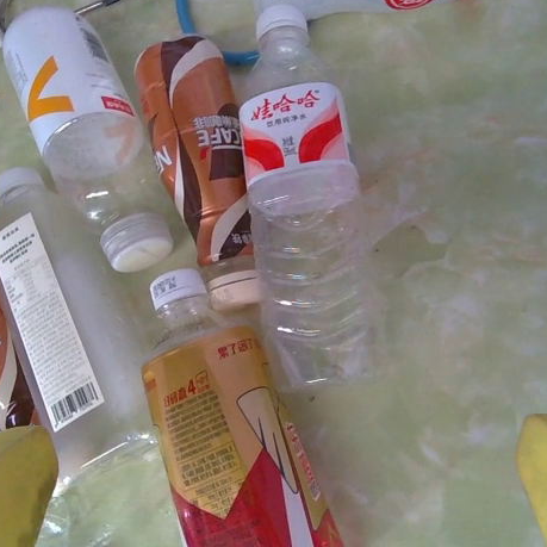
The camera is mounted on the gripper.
Operator: If the robot clears objects from right to left in the image, which does it pick first, the brown Nescafe bottle seen at (181, 75) or the white-labelled bottle seen at (80, 350)?
Robot: the brown Nescafe bottle
Operator: After a vertical flip of this frame, where would the brown Nescafe bottle seen at (181, 75) appear: right or left?
Robot: left
